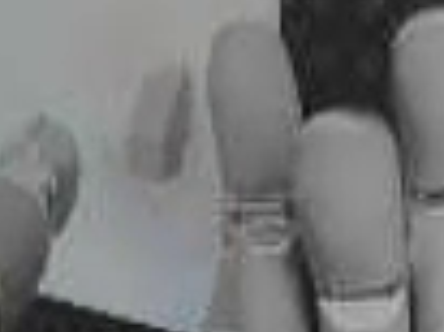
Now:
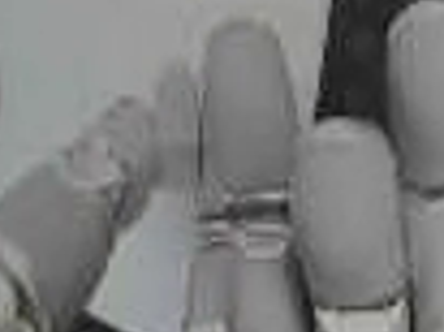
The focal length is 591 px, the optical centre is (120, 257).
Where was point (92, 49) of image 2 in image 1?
[36, 14]
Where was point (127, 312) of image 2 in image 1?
[105, 289]
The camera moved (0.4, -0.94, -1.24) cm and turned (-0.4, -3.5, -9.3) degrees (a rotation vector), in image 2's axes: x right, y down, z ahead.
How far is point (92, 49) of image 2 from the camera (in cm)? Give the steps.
Match in image 1: (36, 14)
Lens distortion: too large to triangulate
Depth by eye ≈ 19.1 cm
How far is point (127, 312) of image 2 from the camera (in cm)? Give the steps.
Match in image 1: (105, 289)
Lens distortion: too large to triangulate
Depth by eye ≈ 23.6 cm
